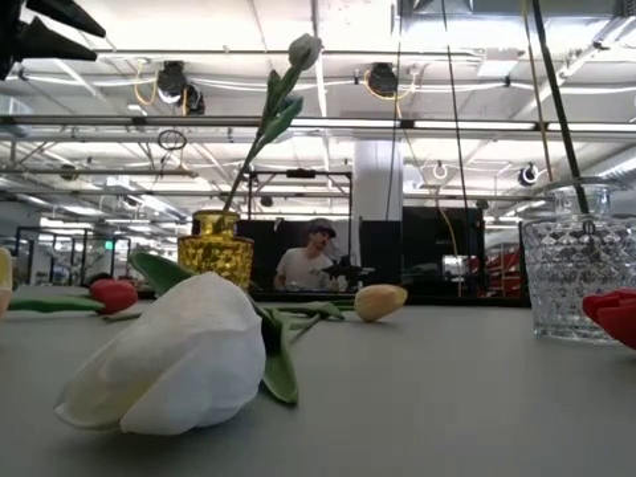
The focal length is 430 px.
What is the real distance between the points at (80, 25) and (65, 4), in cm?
2.3
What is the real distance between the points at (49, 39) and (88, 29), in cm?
5.4
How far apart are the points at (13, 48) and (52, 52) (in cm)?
3.9
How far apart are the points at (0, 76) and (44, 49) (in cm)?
6.7
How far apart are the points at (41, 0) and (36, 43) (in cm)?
6.2
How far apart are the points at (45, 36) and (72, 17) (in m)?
0.058
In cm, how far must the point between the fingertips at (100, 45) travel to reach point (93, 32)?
2.3
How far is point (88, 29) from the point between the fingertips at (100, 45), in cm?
2.7
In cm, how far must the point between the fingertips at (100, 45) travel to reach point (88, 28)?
2.9
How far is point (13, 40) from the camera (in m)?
0.472
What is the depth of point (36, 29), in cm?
48.9
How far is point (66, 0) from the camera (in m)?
0.464
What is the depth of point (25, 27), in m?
0.487
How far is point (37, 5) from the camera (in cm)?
43.7
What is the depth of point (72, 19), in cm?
46.0
